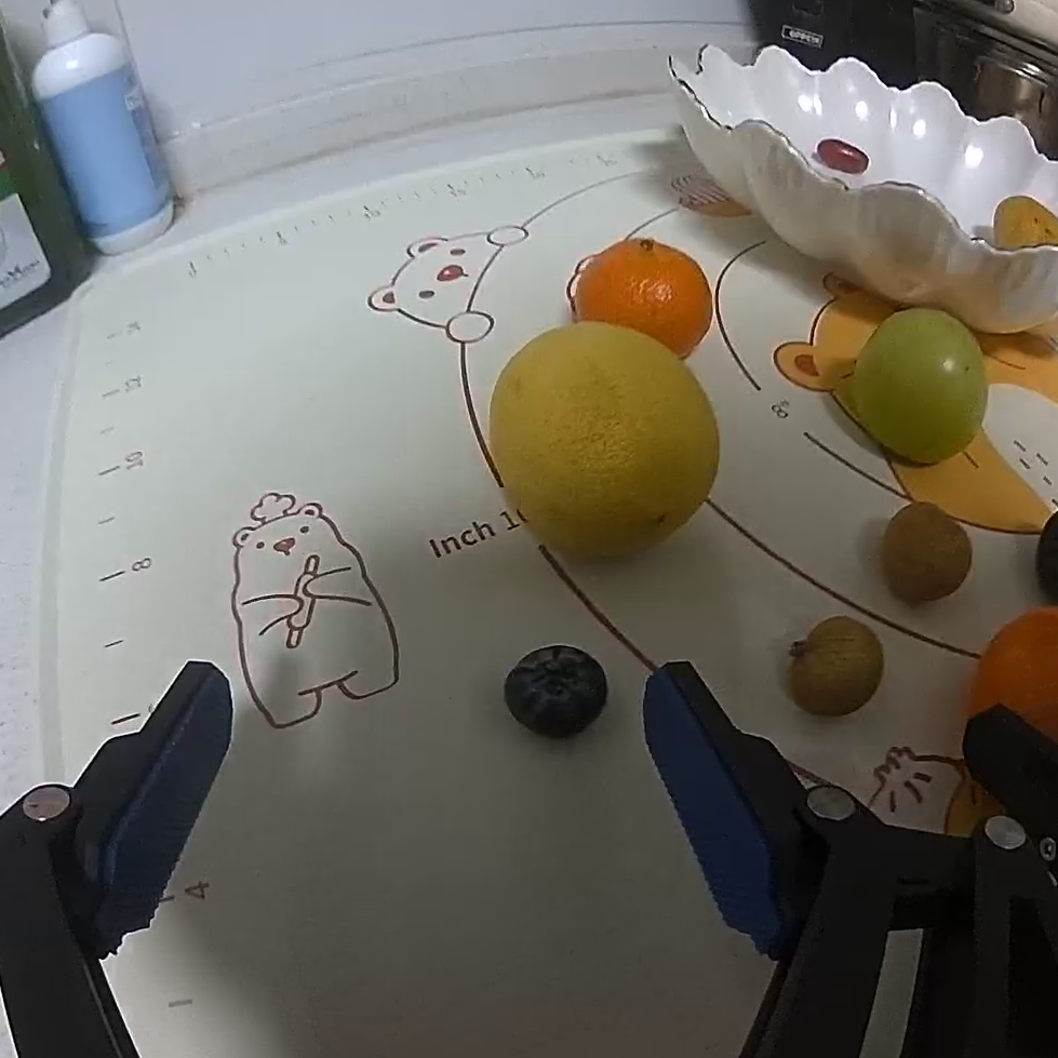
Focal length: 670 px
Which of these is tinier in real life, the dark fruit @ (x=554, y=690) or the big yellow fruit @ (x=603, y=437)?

the dark fruit

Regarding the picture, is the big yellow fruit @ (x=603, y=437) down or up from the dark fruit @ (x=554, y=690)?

up

